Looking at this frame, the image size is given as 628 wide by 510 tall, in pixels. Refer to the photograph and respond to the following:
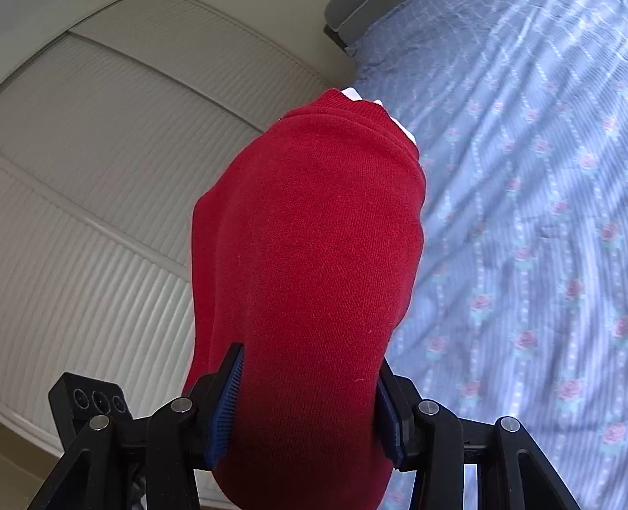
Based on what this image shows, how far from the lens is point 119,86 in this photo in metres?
1.070

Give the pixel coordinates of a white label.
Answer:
(354, 94)

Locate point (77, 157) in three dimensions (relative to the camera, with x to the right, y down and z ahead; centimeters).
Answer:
(-102.3, -44.7, 90.2)

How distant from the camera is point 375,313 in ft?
0.305

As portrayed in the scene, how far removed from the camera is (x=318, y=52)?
178.5cm

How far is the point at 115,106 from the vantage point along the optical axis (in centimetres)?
104.8

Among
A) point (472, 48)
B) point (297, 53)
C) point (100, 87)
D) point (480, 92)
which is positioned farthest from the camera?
point (297, 53)

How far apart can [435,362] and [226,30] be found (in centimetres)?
226.7

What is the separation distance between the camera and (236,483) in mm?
78

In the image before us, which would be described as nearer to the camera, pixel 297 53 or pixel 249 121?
pixel 249 121

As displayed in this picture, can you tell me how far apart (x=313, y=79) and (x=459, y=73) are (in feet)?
5.693

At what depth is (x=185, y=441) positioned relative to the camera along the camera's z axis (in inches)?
2.43

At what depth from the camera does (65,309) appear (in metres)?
0.759

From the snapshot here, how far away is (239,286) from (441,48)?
0.868 meters

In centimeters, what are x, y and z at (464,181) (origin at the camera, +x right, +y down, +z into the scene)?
(20.6, -10.2, 35.0)

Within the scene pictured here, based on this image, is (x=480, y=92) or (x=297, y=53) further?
(x=297, y=53)

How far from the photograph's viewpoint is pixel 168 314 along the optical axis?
3.295 ft

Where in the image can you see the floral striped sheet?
(559, 231)

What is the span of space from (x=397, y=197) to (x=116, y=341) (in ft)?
3.641
